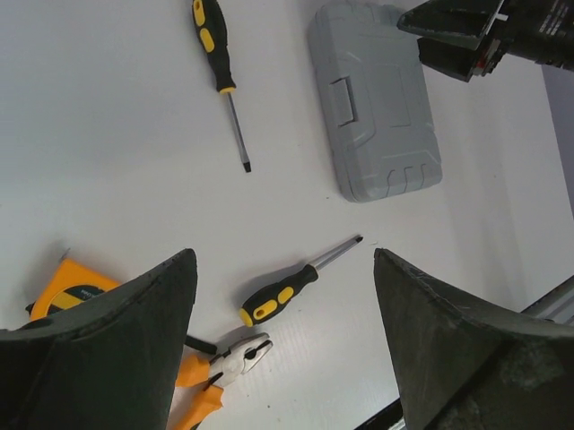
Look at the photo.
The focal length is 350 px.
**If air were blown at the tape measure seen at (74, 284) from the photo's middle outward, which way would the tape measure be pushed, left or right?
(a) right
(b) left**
b

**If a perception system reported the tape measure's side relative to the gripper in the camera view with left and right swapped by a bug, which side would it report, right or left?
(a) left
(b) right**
b

